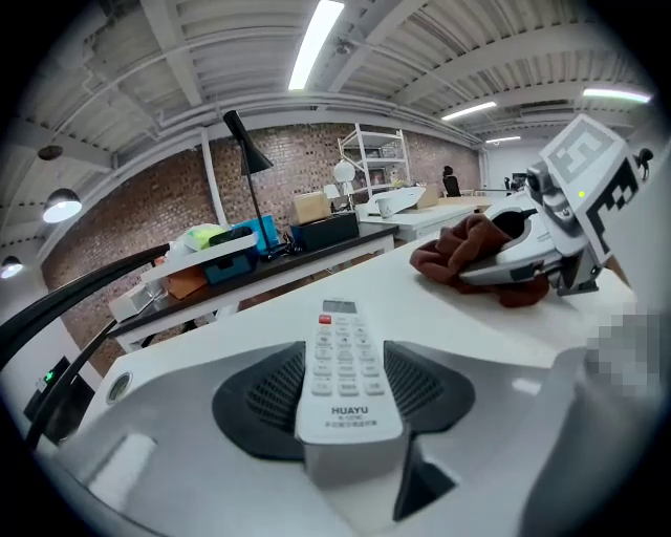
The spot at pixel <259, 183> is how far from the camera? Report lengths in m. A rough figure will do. 2.11 metres
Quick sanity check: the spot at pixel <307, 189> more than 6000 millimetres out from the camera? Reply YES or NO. NO
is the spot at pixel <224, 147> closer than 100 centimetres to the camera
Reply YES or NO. NO
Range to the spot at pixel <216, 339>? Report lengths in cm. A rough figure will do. 16 centimetres
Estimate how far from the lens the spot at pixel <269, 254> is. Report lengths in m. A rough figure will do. 0.49 metres
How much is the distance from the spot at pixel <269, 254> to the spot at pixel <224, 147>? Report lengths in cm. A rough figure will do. 260 centimetres
